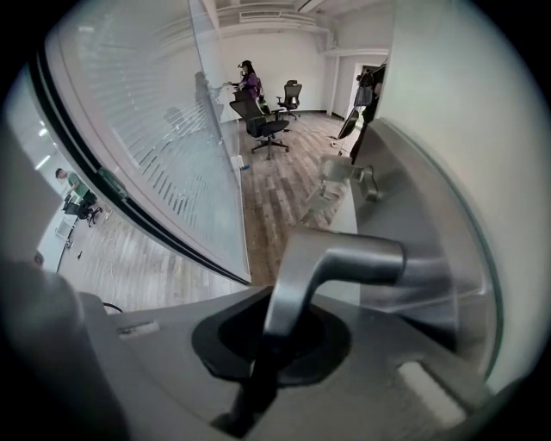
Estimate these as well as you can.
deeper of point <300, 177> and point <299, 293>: point <300, 177>
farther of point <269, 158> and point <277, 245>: point <269, 158>
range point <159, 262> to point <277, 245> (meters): 1.24
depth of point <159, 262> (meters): 1.04
